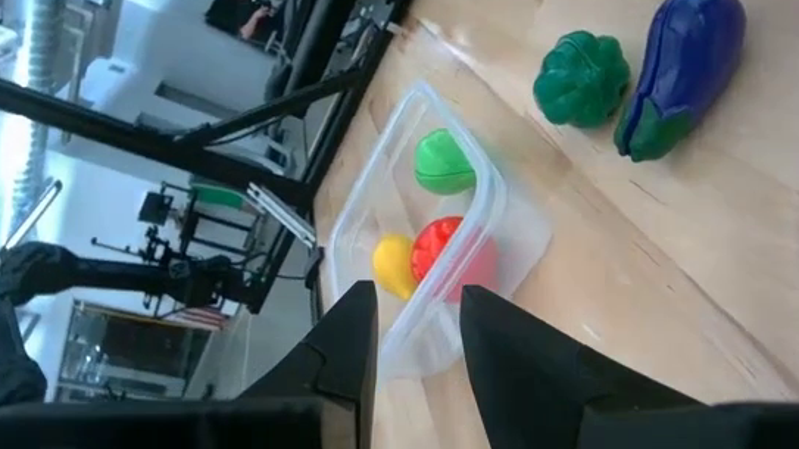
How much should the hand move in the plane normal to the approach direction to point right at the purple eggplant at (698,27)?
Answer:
Right by 0.125 m, then up by 0.063 m
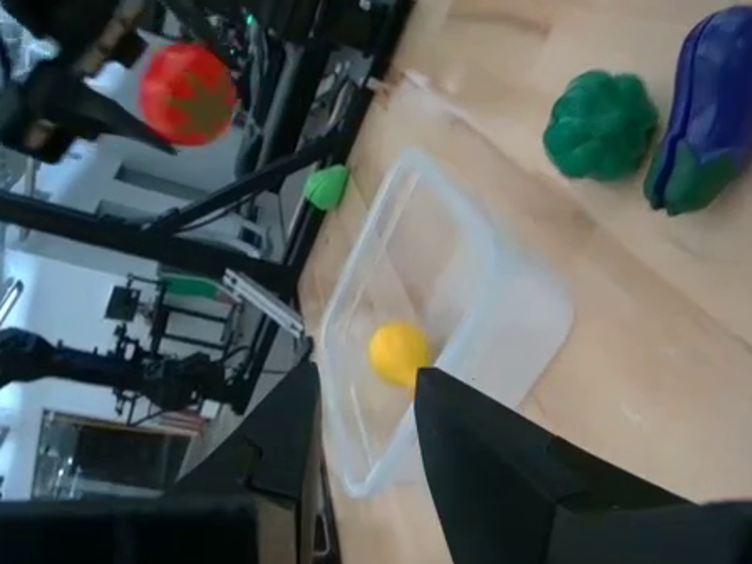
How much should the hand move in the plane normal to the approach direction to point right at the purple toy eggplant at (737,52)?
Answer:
Right by 0.140 m, then up by 0.070 m
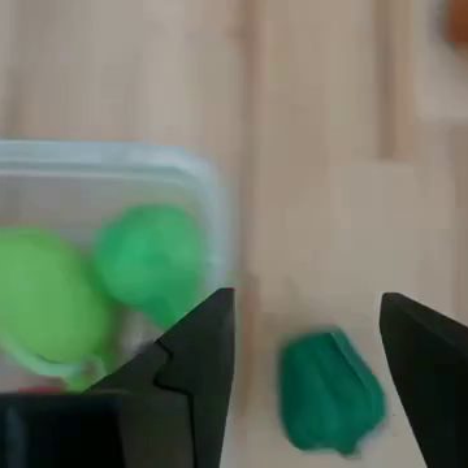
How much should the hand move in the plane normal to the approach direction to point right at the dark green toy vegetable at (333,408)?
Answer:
Right by 0.019 m, then down by 0.075 m
